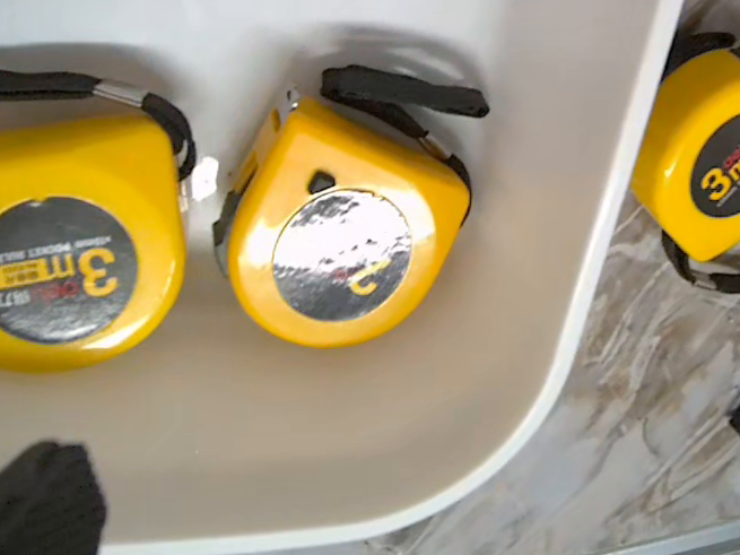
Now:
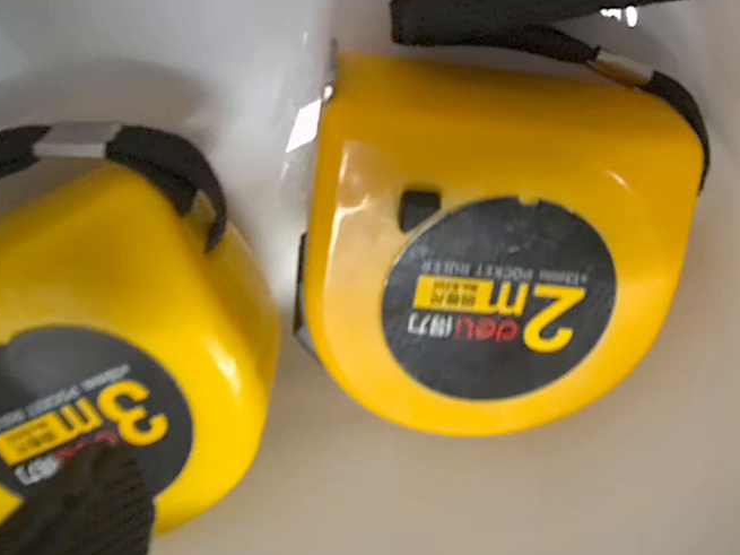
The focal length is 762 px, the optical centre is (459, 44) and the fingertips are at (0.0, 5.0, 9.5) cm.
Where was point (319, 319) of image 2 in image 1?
[239, 239]
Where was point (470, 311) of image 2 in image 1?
[326, 257]
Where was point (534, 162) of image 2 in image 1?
[385, 179]
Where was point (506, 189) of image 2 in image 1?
[368, 189]
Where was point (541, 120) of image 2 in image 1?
[394, 158]
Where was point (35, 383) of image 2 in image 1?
[43, 235]
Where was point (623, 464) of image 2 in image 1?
[382, 376]
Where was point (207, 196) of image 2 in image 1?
[188, 149]
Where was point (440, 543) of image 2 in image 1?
[256, 413]
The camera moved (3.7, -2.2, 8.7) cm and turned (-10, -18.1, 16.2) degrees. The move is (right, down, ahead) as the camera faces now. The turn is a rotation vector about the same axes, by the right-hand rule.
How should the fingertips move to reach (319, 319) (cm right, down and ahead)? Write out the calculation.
Same point in image 1: (239, 239)
Lens distortion: small
Corrected for the turn = (239, 239) rotated by (10, 18.1, -16.2) degrees = (527, 116)
Shift in x = 527 - 319 = 208 px
Pixels from centre = 527 - 459 = 68 px
Depth = (focal length * move right - pixels from centre * move ahead) / shift = (762 * 3.7 - 68 * 8.7) / 208 = (2819.4 - 591.6) / 208 = 2227.8 / 208 = 10.7 cm
Right of the camera ≈ -2.0 cm
Down from the camera ≈ 3.6 cm
From the fingertips = (right, down, depth) - fingertips = (-2.0, 3.6, 10.7) - (0.0, 5.0, 9.5) = (-2.0, -1.4, 1.2) cm
If I closed now, would that point be between the fingertips? no
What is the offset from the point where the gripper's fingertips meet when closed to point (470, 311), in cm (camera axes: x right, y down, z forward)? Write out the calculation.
Same point in image 1: (326, 257)
Lens distortion: small
Corrected for the turn = (326, 257) rotated by (10, 18.1, -16.2) degrees = (611, 114)
Shift in y = 114 - 311 = -197 px
Pixels from centre = 114 - 44 = 70 px
Depth = (focal length * move down - pixels from centre * move ahead) / shift = (762 * (-2.2) - 70 * 8.7) / (-197) = (-1676.4 - 609) / (-197) = -2285.4 / (-197) = 11.6 cm
Right of the camera ≈ 0.2 cm
Down from the camera ≈ 3.8 cm
From the fingertips = (right, down, depth) - fingertips = (0.2, 3.8, 11.6) - (0.0, 5.0, 9.5) = (0.2, -1.2, 2.1) cm
If I closed now, would that point be between the fingertips? no
